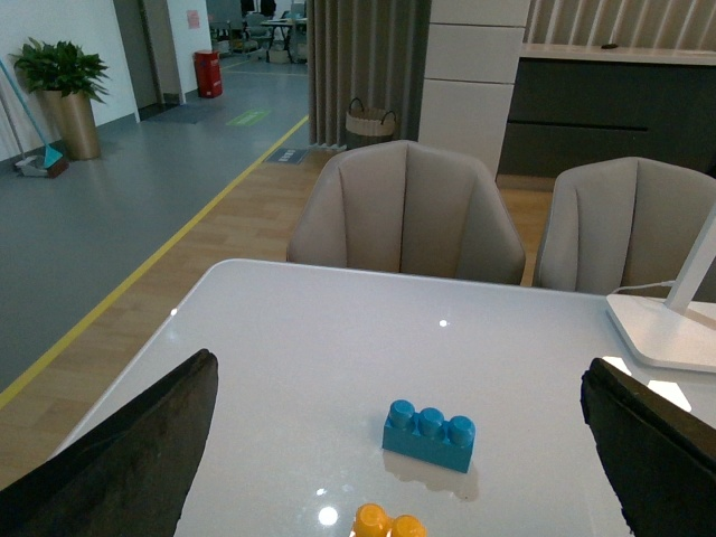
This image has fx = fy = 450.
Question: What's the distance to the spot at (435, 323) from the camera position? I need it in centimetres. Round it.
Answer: 71 cm

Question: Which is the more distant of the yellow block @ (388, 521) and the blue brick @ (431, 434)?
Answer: the blue brick

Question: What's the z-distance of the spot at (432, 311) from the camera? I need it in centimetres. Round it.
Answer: 74 cm

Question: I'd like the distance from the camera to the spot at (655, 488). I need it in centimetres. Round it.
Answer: 8 cm

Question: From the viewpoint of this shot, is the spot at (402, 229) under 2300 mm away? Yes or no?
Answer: yes

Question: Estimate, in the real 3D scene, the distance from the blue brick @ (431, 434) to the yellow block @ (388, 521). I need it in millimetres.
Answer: 107 mm

